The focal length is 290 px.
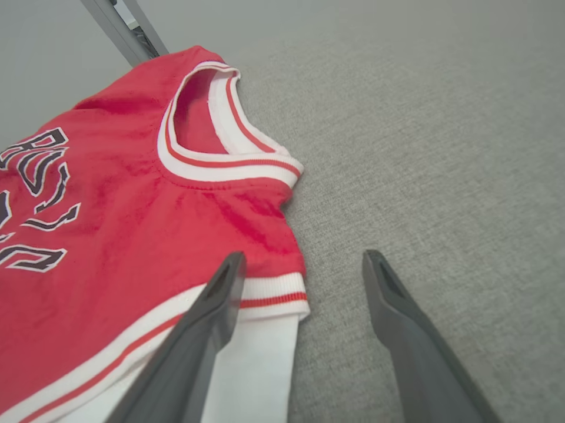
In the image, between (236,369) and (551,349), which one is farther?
(236,369)

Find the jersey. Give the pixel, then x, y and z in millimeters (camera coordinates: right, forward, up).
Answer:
(102, 234), at (-91, 151, -12)

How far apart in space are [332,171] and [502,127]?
0.077 meters

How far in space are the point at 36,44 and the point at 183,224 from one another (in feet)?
1.844

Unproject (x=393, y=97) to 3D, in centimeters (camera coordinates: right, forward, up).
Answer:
(6.0, 15.4, 6.2)

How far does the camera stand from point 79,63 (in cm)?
50.9

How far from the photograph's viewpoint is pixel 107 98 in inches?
9.06

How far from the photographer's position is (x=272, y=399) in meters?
0.090

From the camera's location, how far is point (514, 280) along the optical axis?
8.7cm

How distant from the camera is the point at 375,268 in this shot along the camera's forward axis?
0.090m

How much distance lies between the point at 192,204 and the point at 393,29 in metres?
0.185

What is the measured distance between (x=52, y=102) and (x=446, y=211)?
2.228 ft

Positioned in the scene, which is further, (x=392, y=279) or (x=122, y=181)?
(x=122, y=181)

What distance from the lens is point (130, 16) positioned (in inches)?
19.12

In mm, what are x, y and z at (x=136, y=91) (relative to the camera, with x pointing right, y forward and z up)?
(-111, 224, 91)

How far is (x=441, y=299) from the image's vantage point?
0.297ft

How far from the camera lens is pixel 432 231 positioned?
105mm
